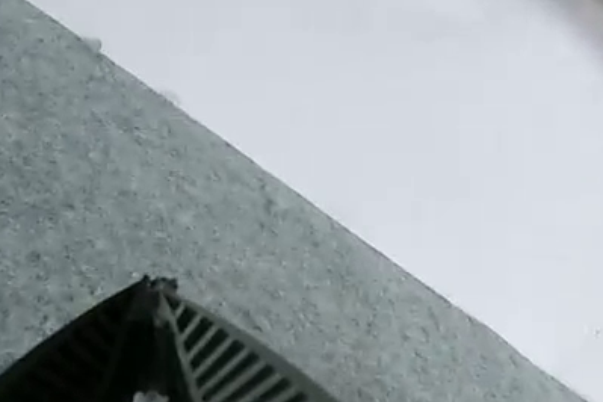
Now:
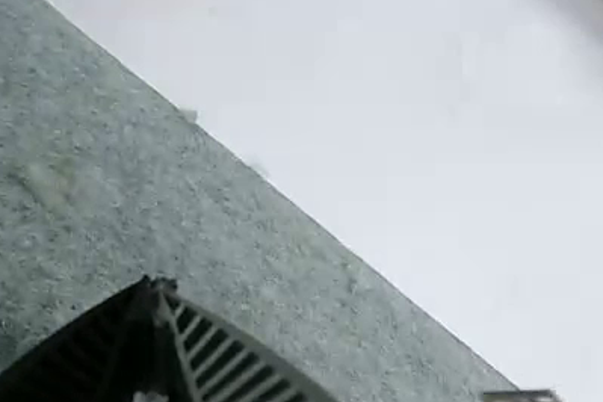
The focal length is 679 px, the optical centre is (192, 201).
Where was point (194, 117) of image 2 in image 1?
[98, 45]
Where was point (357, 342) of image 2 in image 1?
[277, 261]
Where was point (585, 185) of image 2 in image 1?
[488, 89]
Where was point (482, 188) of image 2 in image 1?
[391, 99]
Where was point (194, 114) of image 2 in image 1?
[98, 42]
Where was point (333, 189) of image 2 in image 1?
[246, 112]
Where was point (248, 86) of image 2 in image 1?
[151, 10]
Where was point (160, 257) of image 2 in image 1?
[67, 191]
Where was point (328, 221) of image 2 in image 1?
[244, 145]
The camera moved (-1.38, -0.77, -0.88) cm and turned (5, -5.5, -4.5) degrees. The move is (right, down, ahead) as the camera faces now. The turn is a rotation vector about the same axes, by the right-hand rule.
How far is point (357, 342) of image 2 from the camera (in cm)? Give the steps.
Same point in image 1: (277, 261)
Lens distortion: small
Corrected for the turn = (277, 261) rotated by (-5, 5.5, 4.5) degrees = (338, 332)
Disparity in x = 338 - 357 = -19 px
Pixels from centre = 338 - 192 = 146 px
Depth = (focal length * move right - pixels from centre * move ahead) / disparity = (679 * (-1.38) - 146 * (-0.88)) / (-19) = (-937.02 - (-128.48)) / (-19) = -808.54 / (-19) = 42.6 cm
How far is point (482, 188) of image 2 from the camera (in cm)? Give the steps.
Same point in image 1: (391, 99)
Lens distortion: small
Corrected for the turn = (391, 99) rotated by (-5, 5.5, 4.5) degrees = (467, 175)
Disparity in x = 467 - 482 = -15 px
Pixels from centre = 467 - 192 = 275 px
Depth = (focal length * move right - pixels from centre * move ahead) / disparity = (679 * (-1.38) - 275 * (-0.88)) / (-15) = (-937.02 - (-242)) / (-15) = -695.02 / (-15) = 46.3 cm
